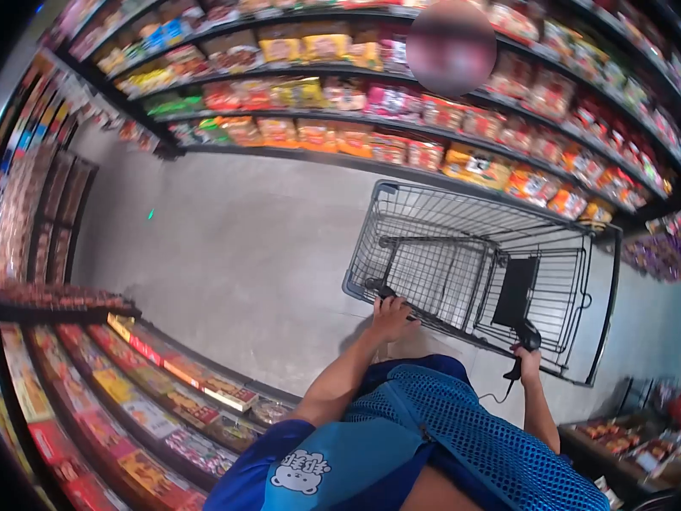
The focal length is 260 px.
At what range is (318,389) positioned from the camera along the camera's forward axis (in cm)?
39.0

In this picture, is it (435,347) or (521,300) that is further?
(521,300)

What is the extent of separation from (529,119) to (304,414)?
1172 millimetres

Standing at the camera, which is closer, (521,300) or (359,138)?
(521,300)

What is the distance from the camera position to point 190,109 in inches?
45.66

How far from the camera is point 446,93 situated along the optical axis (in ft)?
2.43

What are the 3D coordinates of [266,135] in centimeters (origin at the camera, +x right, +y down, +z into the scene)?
(-44.7, -71.1, 139.7)

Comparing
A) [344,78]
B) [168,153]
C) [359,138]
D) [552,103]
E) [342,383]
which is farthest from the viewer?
[168,153]

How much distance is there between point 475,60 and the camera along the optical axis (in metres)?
0.54

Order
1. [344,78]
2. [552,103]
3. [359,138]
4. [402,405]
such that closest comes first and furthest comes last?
[402,405]
[552,103]
[344,78]
[359,138]

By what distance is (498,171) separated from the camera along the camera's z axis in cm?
112.9

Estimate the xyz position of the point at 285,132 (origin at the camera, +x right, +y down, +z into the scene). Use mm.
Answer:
(-315, -686, 1330)

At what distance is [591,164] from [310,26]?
127.5 centimetres

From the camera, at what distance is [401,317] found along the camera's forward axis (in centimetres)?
62.6

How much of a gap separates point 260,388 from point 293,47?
5.440ft

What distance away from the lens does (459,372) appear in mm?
504

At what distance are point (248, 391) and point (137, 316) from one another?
3.582ft

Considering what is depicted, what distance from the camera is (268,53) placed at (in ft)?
2.50

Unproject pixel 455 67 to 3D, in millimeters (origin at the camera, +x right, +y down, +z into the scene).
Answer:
(359, -605, 615)

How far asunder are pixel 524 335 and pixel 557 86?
0.83 meters

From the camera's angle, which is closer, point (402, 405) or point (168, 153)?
point (402, 405)

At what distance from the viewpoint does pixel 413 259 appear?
989 millimetres

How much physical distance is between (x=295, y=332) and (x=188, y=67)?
1547 mm
